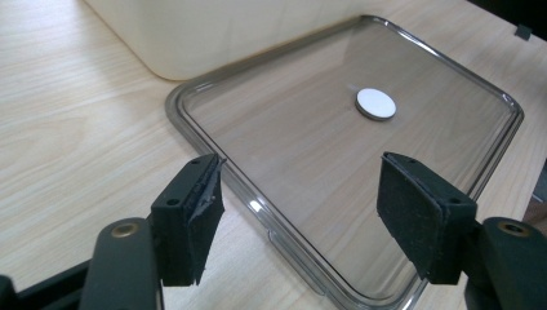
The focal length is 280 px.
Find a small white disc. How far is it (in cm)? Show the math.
Location: (376, 102)
Opposite edges: (357, 95), (394, 114)
Size in the image = sqrt((394 - 357)**2 + (114 - 95)**2) = 42 px
Real size ~ 3.6 cm
Distance from the camera = focal length * real size / size in the image = 280 * 3.6 / 42 = 24.0 cm
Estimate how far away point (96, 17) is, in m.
0.250
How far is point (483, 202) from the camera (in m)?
0.211
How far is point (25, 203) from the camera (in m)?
0.150
